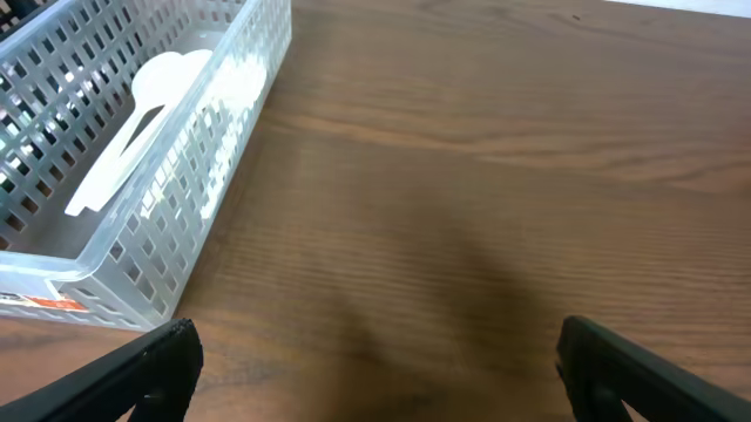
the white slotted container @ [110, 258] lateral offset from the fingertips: left: 0.10 metres
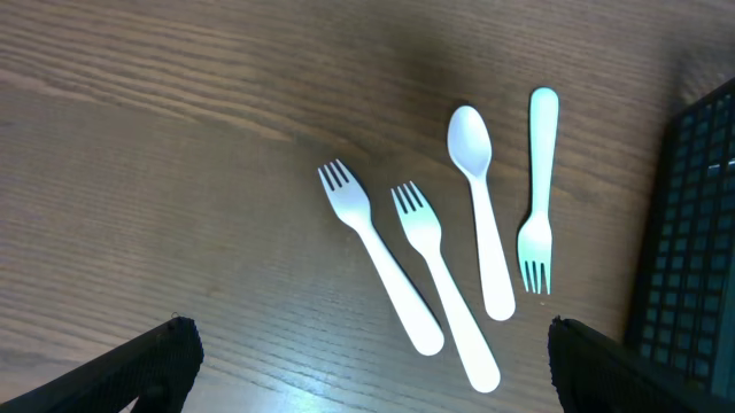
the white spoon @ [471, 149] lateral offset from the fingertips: right: 0.08 metres
